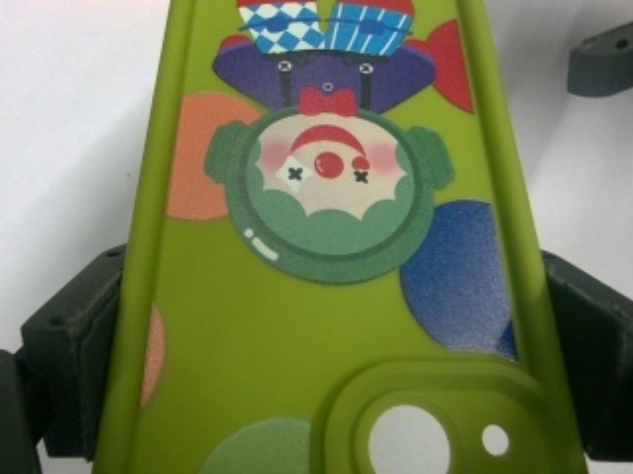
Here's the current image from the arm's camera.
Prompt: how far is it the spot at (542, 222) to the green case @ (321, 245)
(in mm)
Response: 158mm

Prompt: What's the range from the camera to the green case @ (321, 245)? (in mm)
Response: 73mm

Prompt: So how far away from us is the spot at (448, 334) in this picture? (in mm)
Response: 69mm

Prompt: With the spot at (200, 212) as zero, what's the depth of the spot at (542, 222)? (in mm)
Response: 123mm

